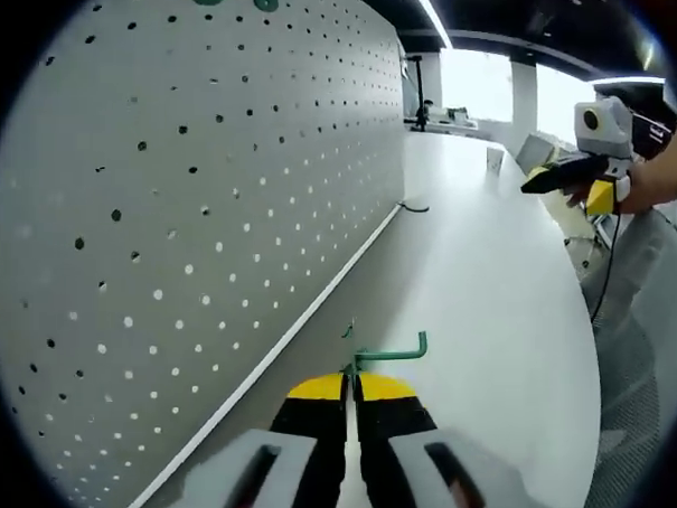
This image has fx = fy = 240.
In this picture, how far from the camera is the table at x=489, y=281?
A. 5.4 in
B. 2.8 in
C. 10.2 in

C

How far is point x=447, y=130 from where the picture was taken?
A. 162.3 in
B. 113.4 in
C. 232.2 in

B

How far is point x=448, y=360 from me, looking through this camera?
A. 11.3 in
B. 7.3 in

B

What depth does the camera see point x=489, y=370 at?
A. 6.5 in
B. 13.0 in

A

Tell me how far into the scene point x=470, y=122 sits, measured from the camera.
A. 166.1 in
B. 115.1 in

B

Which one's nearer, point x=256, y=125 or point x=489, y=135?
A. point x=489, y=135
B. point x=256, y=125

B

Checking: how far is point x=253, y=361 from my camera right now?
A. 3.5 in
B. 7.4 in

B

